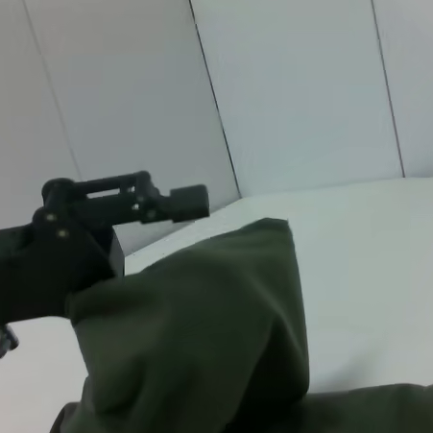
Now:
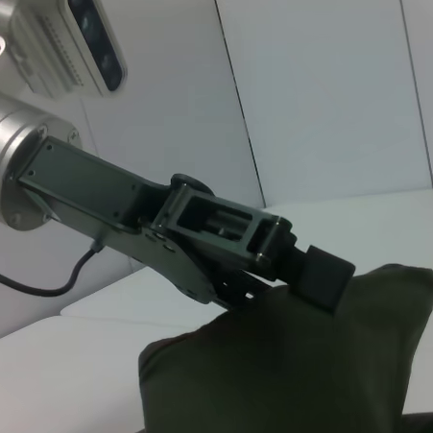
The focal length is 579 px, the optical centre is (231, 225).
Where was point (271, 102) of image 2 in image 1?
[245, 93]
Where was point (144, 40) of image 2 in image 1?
[117, 32]
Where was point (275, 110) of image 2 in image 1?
[248, 102]
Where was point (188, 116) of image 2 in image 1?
[162, 108]
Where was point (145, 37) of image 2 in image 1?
[118, 29]
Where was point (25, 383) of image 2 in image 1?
[1, 374]
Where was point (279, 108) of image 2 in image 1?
[253, 99]
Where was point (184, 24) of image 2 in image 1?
[157, 15]
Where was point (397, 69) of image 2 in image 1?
[368, 60]
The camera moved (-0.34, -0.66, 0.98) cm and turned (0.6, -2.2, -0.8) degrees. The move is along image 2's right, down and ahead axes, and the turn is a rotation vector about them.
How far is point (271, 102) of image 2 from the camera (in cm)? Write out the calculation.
In image 1: (245, 93)
Lens distortion: small
Without the rotation = (245, 93) rotated by (-0.6, 2.2, 0.8) degrees = (269, 100)
Parallax in x = 269 - 271 = -2 px, too small to triangulate
Estimated depth ≈ 123.4 cm
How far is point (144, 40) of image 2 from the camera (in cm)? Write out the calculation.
In image 1: (117, 32)
Lens distortion: small
Without the rotation = (117, 32) rotated by (-0.6, 2.2, 0.8) degrees = (143, 39)
Parallax in x = 143 - 144 = -1 px, too small to triangulate
Estimated depth ≈ 111.4 cm
